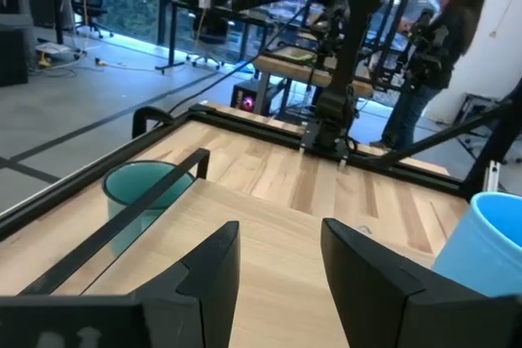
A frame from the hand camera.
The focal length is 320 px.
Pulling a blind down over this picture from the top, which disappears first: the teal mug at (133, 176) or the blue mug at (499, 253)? the teal mug
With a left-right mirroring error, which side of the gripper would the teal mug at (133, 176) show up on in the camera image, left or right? right
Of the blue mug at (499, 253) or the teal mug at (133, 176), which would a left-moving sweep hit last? the teal mug
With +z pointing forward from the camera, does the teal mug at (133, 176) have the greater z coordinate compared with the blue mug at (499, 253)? yes
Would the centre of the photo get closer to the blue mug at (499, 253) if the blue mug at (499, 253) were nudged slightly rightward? no
